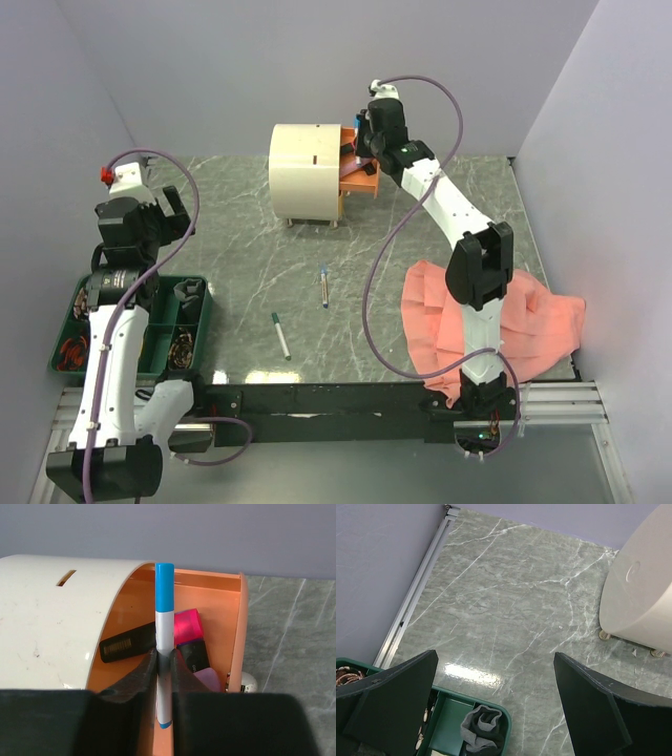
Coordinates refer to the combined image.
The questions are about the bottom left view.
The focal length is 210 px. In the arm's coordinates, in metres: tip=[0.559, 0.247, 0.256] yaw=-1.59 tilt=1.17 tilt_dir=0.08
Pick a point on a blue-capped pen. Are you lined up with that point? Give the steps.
Blue-capped pen: at (164, 603)
Going straight down, the gripper lands at: (164, 654)
Offset right in the picture ~ 0.009 m
Offset up in the picture ~ 0.025 m
Picture right, in the arm's axes = (cos(yaw), sin(yaw)) = (cos(-1.59), sin(-1.59)) = (-0.019, -1.000)
Picture up, in the arm's axes = (-sin(yaw), cos(yaw)) = (1.000, -0.019)
Move = offset right * picture right + offset up * picture up = 0.009 * (-0.019, -1.000) + 0.025 * (1.000, -0.019) = (0.025, -0.009) m
New position = tip + move = (0.559, 0.247) + (0.025, -0.009) = (0.584, 0.238) m
Distance to move = sqrt(0.025**2 + (-0.009)**2) = 0.027 m
Lined up (within 0.02 m)? 0.027 >= 0.02, so no
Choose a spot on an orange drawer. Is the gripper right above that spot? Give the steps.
Orange drawer: at (231, 624)
Going straight down, the gripper lands at: (164, 654)
Offset right in the picture ~ 0.051 m
Offset up in the picture ~ 0.035 m
Picture right, in the arm's axes = (cos(yaw), sin(yaw)) = (cos(-1.59), sin(-1.59)) = (-0.019, -1.000)
Picture up, in the arm's axes = (-sin(yaw), cos(yaw)) = (1.000, -0.019)
Move = offset right * picture right + offset up * picture up = 0.051 * (-0.019, -1.000) + 0.035 * (1.000, -0.019) = (0.034, -0.052) m
New position = tip + move = (0.559, 0.247) + (0.034, -0.052) = (0.593, 0.195) m
Distance to move = sqrt(0.034**2 + (-0.052)**2) = 0.062 m
Lined up (within 0.02 m)? 0.062 >= 0.02, so no
